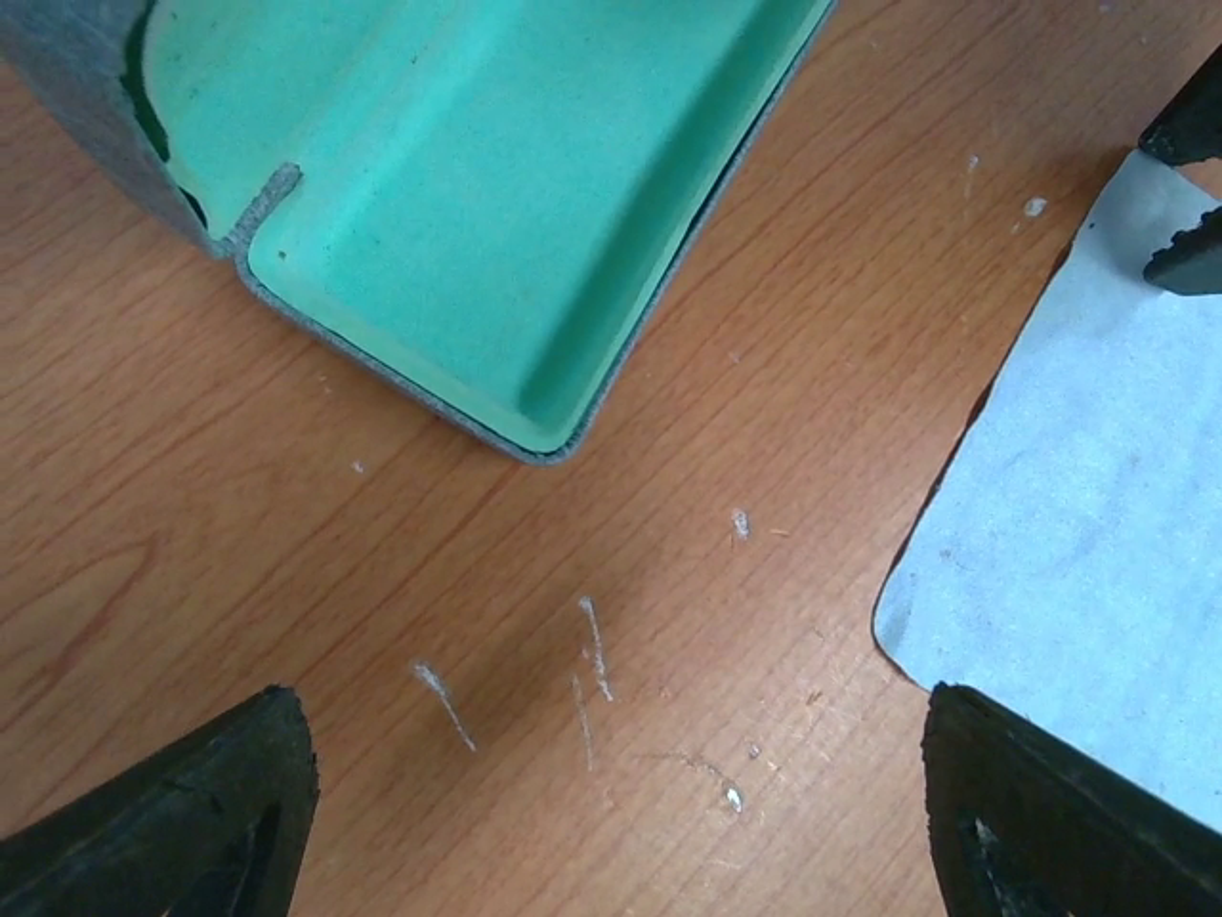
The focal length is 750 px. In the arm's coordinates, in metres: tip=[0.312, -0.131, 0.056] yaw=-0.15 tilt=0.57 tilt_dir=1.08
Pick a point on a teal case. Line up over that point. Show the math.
Teal case: at (468, 190)
Going straight down, the gripper lands at: (561, 670)
Gap right in the image ≈ -0.019 m
Gap up in the image ≈ 0.092 m
Image right, in the arm's axes = (cos(yaw), sin(yaw)) = (cos(-0.15), sin(-0.15)) = (0.989, -0.149)
Image up, in the arm's axes = (-sin(yaw), cos(yaw)) = (0.149, 0.989)
Move = gap right * image right + gap up * image up = -0.019 * (0.989, -0.149) + 0.092 * (0.149, 0.989) = (-0.005, 0.094) m
Goal = tip + move = (0.312, -0.131) + (-0.005, 0.094) = (0.307, -0.037) m
Distance to move = sqrt((-0.005)^2 + 0.094^2) = 0.094 m
Lined up before moving (within 0.02 m)? 0.094 >= 0.02, so no
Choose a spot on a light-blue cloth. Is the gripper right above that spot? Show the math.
Light-blue cloth: at (1054, 587)
Going straight down, the gripper lands at: (561, 670)
Gap right in the image ≈ 0.110 m
Gap up in the image ≈ 0.014 m
Image right, in the arm's axes = (cos(yaw), sin(yaw)) = (cos(-0.15), sin(-0.15)) = (0.989, -0.149)
Image up, in the arm's axes = (-sin(yaw), cos(yaw)) = (0.149, 0.989)
Move = gap right * image right + gap up * image up = 0.110 * (0.989, -0.149) + 0.014 * (0.149, 0.989) = (0.111, -0.003) m
Goal = tip + move = (0.312, -0.131) + (0.111, -0.003) = (0.423, -0.134) m
Distance to move = sqrt(0.111^2 + (-0.003)^2) = 0.111 m
Lined up (within 0.02 m)? 0.111 >= 0.02, so no
